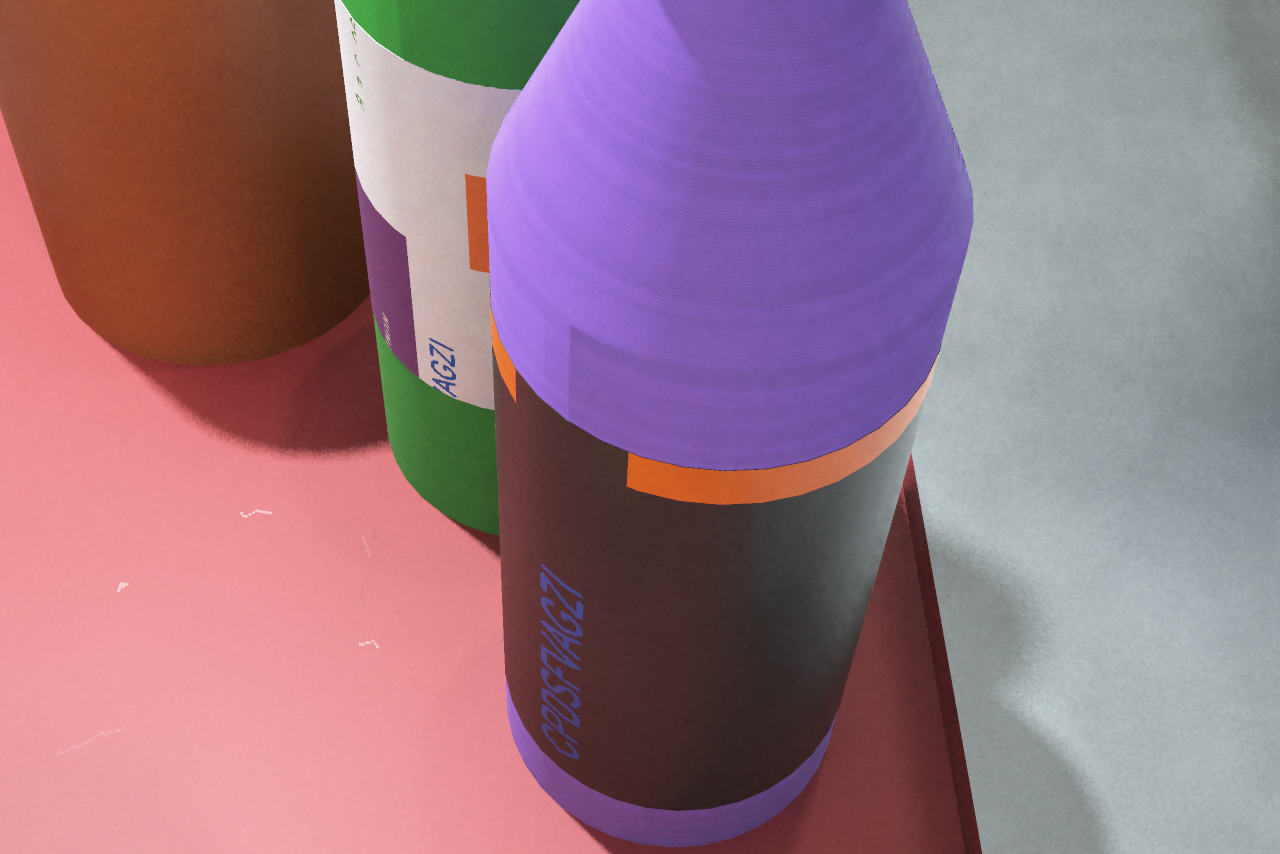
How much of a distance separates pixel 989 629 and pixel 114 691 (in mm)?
157

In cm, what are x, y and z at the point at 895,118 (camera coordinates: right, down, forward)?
(2.8, -3.3, 19.1)

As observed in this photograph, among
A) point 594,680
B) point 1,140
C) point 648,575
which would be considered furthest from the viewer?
point 1,140

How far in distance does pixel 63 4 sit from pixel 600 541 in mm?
133

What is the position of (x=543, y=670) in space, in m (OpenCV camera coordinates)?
(-0.015, 0.038, 0.274)

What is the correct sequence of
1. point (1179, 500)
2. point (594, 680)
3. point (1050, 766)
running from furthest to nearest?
point (1179, 500) > point (1050, 766) > point (594, 680)

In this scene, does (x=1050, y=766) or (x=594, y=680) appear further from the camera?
(x=1050, y=766)

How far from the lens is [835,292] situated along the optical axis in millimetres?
196

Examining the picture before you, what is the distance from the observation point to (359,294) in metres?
0.37

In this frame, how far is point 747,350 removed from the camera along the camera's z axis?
197 mm

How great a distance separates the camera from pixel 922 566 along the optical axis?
334 mm

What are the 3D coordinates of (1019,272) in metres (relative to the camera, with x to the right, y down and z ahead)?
(0.080, -0.032, 0.371)

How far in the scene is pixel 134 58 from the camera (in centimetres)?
29.5

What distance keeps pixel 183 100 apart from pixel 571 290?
0.13m

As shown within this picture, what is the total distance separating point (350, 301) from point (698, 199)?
19.1cm

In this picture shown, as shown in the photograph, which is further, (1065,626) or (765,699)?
(1065,626)

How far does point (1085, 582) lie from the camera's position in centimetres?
32.6

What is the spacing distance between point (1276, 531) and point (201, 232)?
210 millimetres

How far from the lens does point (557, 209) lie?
0.652ft

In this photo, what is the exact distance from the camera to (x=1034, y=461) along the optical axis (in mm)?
342

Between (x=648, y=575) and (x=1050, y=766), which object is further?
(x=1050, y=766)

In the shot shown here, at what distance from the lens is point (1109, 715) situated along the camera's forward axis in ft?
1.02

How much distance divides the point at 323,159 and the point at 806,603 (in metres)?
0.14
